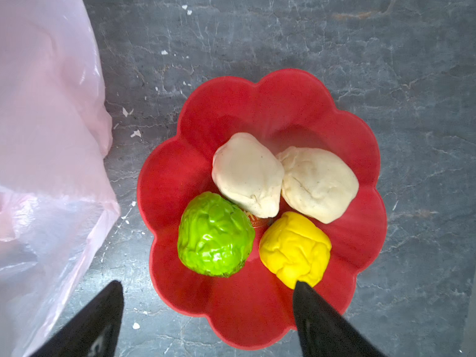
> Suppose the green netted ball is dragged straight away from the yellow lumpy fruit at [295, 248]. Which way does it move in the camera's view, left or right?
Left.
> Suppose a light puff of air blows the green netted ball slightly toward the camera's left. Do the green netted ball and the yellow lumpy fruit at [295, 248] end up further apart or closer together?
Further apart.
